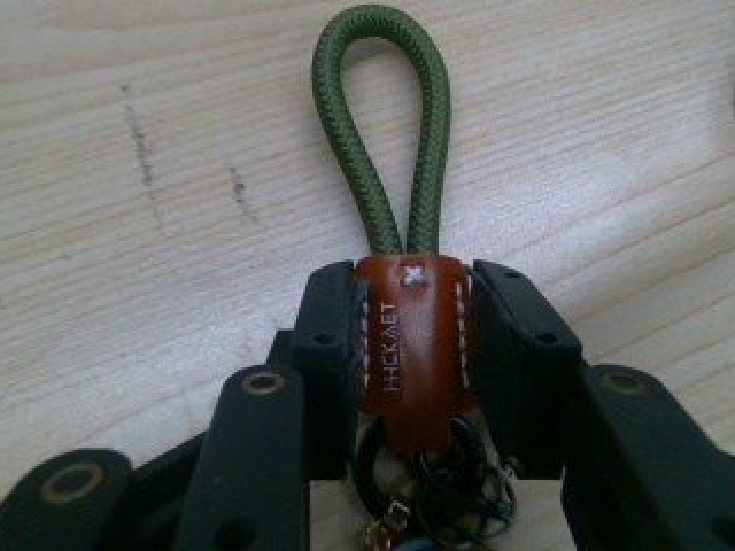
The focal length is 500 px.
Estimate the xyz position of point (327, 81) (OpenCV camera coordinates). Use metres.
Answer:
(-0.008, -0.039, 0.101)

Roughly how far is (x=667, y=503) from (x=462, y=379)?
0.139ft

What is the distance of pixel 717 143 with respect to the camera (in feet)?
0.415

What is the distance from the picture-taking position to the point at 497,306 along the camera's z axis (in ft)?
0.265

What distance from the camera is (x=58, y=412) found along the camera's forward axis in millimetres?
113

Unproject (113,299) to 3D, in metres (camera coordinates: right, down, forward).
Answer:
(-0.061, 0.006, 0.118)

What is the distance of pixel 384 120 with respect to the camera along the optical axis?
128mm

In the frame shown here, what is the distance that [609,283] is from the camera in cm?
11.9

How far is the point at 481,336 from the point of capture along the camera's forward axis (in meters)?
0.088

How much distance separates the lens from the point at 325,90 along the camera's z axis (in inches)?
3.96

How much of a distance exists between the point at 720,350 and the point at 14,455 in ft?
0.537

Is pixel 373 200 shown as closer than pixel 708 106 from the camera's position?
Yes

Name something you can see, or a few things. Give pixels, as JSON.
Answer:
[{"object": "green cord key-loop", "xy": [382, 127]}]

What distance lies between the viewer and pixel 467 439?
0.092 meters

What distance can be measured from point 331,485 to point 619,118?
11.3cm

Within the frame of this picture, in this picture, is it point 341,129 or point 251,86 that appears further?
point 251,86

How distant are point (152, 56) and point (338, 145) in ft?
0.211
